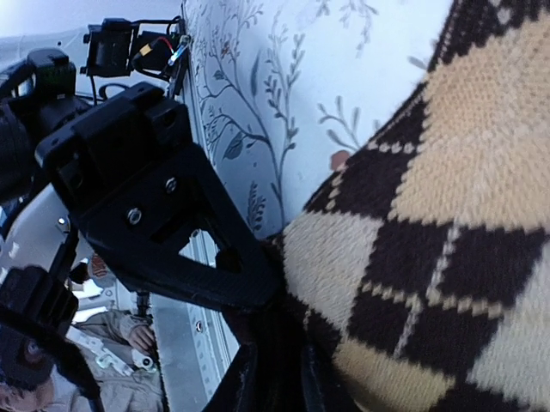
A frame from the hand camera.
Figure out whether point column 39, row 131 or point column 375, row 308 is nearer the camera. It looks like point column 375, row 308 is nearer.
How far does point column 126, row 157 lie from the point of view of this shot? A rough figure will do. I'd estimate 11 cm.
From the camera's viewpoint, is point column 331, row 319 closer in than point column 236, row 262? (yes/no) yes
What's the spatial distance between point column 375, row 308 and point column 367, row 78? A rough figure will do. I get 7 cm.
Checking: how far is point column 458, row 324 from my camera right now? A rough figure will do. Estimated at 5 cm.
What is the distance between the camera and point column 367, row 78? A rough figure will do. Close to 8 cm.
